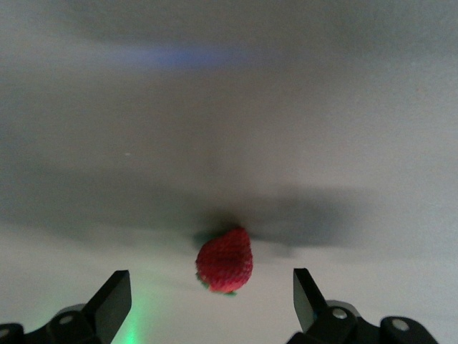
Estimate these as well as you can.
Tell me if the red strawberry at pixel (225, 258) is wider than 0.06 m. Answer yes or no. no
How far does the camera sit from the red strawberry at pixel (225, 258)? 0.151 m.
